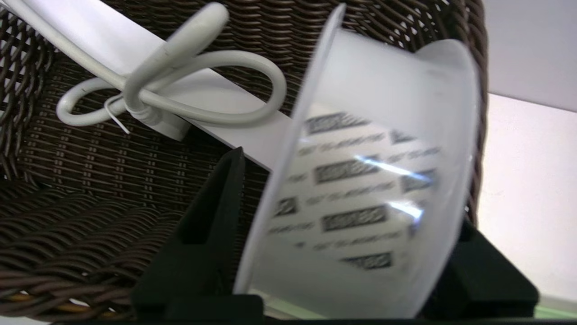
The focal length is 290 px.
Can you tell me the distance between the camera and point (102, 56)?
14.6cm

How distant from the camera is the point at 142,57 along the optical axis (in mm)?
150

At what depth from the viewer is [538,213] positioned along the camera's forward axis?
239 mm

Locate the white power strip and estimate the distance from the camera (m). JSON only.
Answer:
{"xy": [113, 36], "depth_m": 0.150}

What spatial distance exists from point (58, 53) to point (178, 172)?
0.13 metres

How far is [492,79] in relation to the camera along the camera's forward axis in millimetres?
251

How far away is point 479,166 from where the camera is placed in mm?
125

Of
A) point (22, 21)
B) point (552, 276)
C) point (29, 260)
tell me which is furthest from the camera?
point (552, 276)

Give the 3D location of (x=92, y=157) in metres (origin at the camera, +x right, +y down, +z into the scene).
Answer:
(-0.137, -0.005, 0.201)

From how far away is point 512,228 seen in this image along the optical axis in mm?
235

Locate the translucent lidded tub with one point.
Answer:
(360, 190)

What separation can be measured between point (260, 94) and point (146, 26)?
0.10 m

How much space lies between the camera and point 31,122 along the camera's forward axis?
20.1 cm

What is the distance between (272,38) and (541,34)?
0.24 metres

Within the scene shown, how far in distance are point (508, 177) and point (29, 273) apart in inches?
12.51

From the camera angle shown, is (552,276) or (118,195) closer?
(118,195)

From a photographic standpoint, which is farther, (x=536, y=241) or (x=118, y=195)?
(x=536, y=241)

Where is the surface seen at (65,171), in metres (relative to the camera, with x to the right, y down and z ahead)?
(-0.154, 0.005, 0.199)

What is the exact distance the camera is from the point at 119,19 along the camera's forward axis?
15.1 cm
